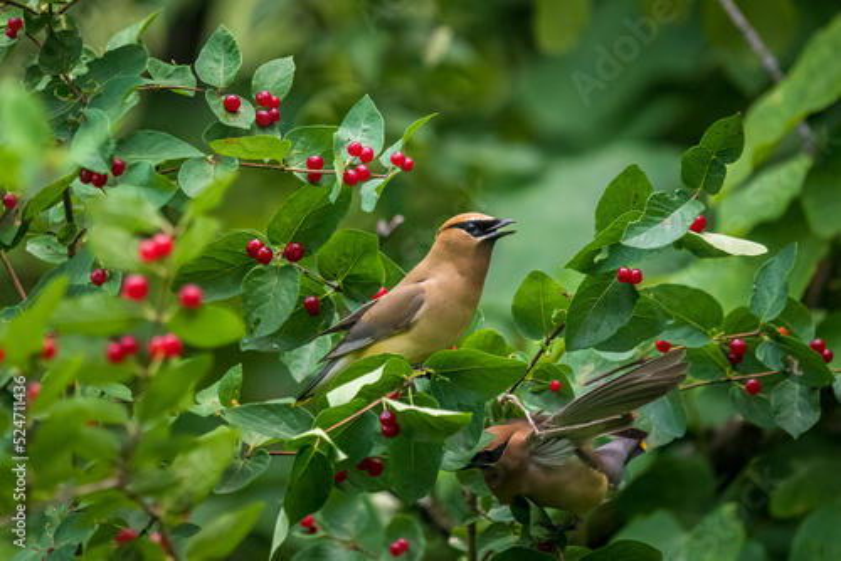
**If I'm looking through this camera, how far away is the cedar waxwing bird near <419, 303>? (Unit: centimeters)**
83.6

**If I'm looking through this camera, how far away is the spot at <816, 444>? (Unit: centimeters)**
113.7

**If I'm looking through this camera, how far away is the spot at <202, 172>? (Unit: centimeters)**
75.5

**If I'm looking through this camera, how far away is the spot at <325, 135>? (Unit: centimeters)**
78.5

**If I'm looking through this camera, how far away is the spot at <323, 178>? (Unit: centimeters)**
78.5

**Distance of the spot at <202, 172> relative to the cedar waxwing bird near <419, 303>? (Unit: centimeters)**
14.5

